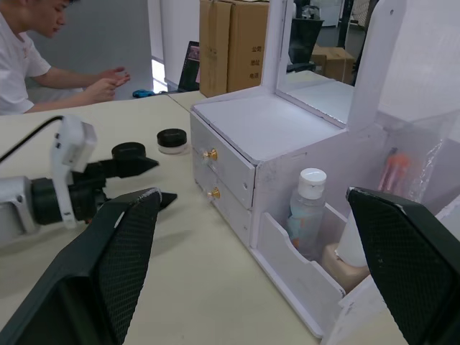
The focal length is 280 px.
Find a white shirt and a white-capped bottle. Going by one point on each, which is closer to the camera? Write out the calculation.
White shirt: pixel (21, 61), depth ≈ 89.2 cm
White-capped bottle: pixel (307, 200), depth ≈ 24.4 cm
Comparison: 24.4 < 89.2
Closer to the camera: white-capped bottle
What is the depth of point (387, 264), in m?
0.079
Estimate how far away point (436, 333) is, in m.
0.063
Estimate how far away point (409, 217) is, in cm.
7.2
